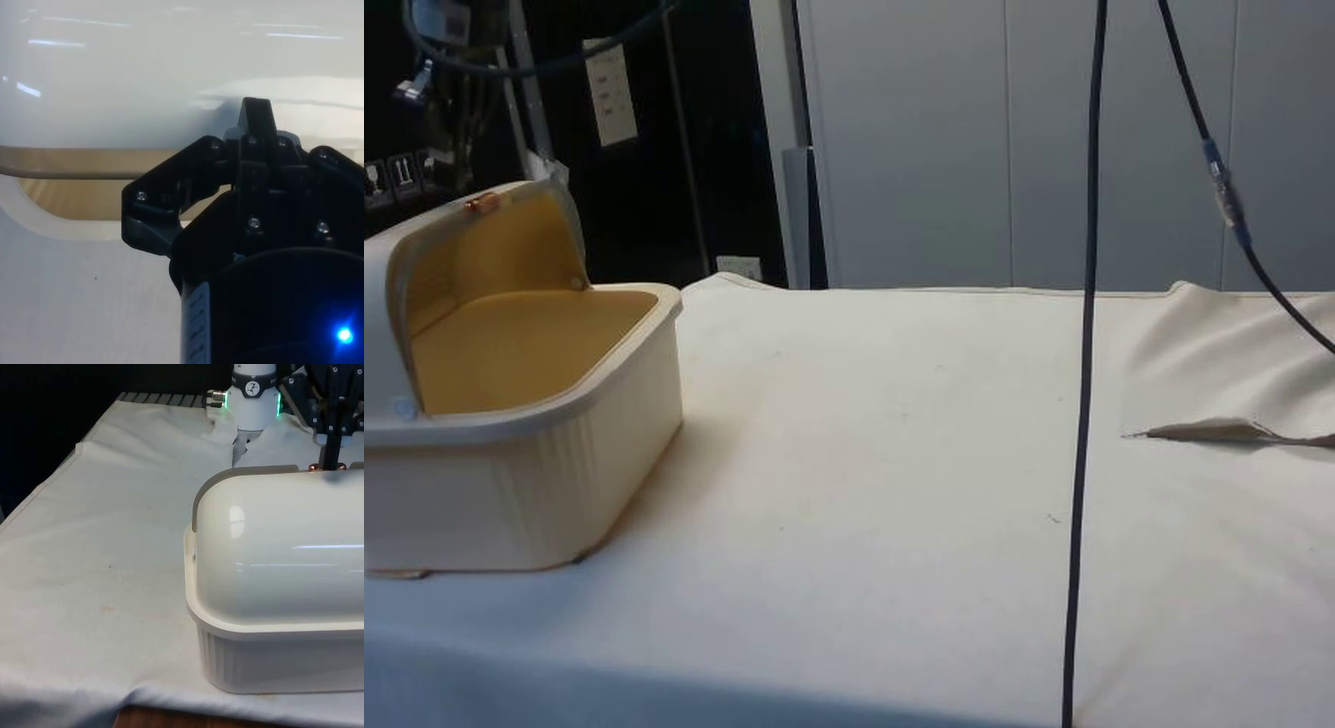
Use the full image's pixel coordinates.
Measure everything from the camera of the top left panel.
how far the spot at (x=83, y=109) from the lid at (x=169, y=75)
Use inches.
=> 2.1 inches
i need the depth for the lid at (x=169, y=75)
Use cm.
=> 27.5 centimetres
